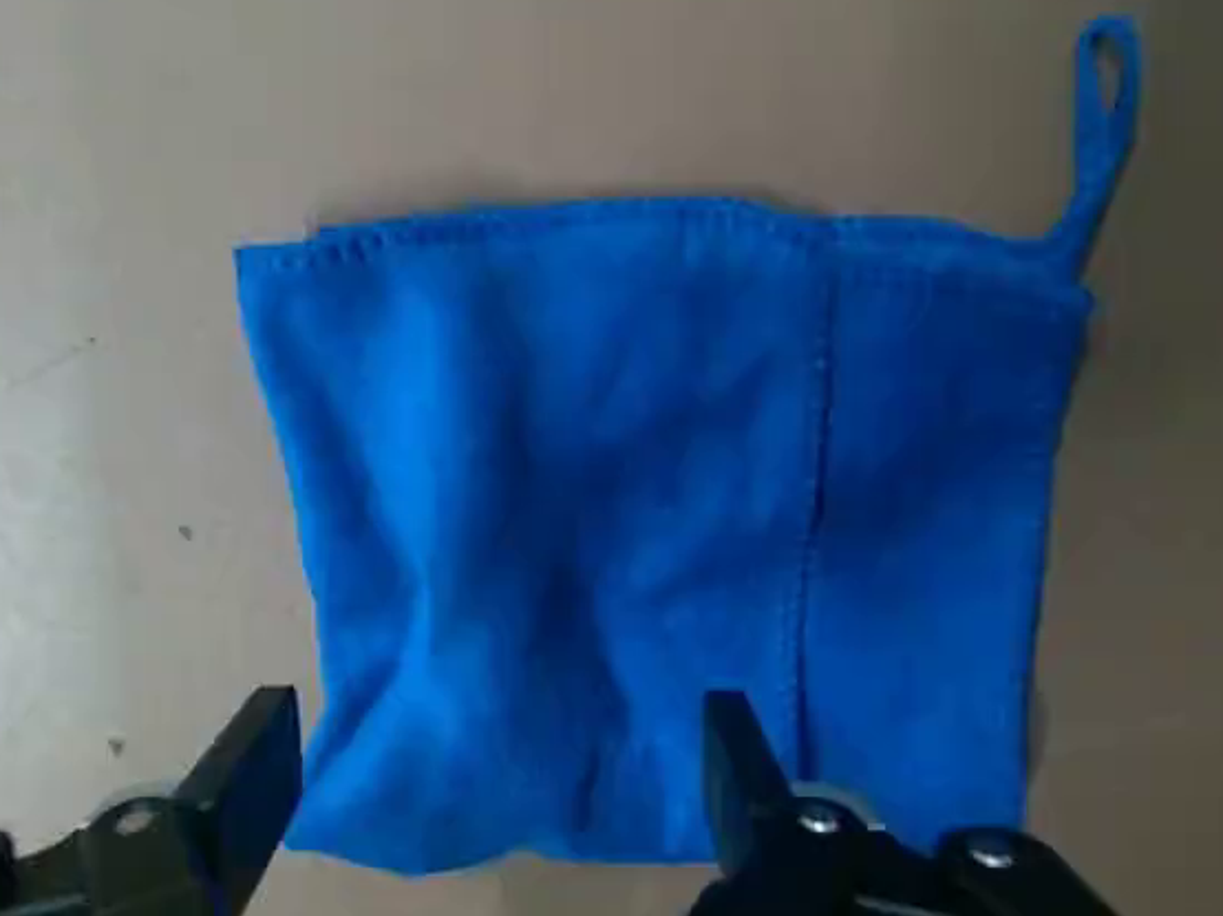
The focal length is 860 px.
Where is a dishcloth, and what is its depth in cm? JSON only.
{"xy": [661, 519], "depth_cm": 18.5}
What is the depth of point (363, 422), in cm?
17.6
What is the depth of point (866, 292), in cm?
17.9
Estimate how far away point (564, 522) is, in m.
0.183
